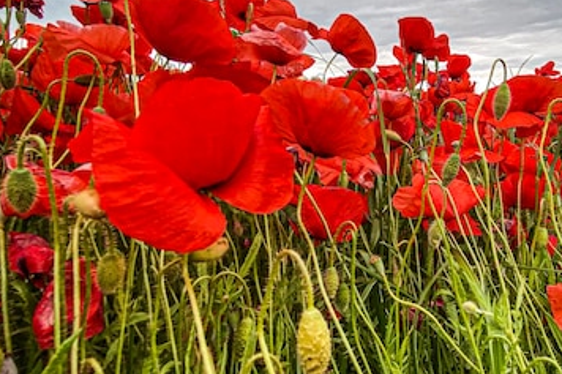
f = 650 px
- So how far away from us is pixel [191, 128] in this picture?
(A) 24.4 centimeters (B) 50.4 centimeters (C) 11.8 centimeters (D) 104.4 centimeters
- A
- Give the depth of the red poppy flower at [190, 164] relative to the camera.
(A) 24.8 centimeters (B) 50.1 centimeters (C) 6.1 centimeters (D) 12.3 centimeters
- A
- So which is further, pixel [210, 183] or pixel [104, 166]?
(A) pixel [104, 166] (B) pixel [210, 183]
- B
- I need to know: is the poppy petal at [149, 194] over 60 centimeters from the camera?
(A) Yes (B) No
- B
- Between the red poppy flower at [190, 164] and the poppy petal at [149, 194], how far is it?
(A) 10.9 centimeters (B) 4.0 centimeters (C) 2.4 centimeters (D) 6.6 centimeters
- C
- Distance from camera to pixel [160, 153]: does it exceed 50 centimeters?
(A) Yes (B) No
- B
